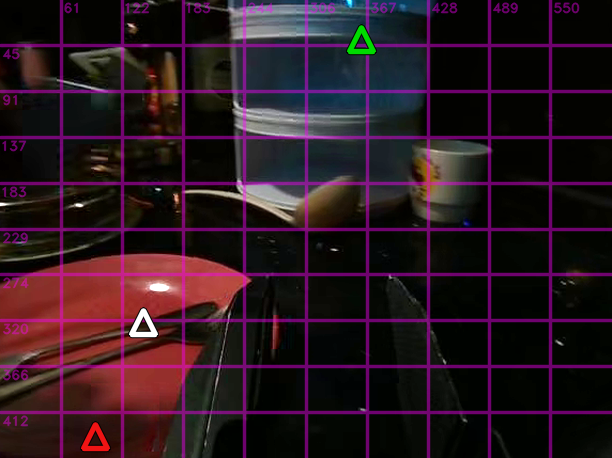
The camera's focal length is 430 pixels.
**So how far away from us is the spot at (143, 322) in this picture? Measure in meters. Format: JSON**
{"result_m": 0.300}

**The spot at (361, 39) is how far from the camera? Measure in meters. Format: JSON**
{"result_m": 0.454}

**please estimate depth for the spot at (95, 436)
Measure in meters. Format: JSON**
{"result_m": 0.212}

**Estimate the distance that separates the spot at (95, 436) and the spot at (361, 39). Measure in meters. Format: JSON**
{"result_m": 0.419}

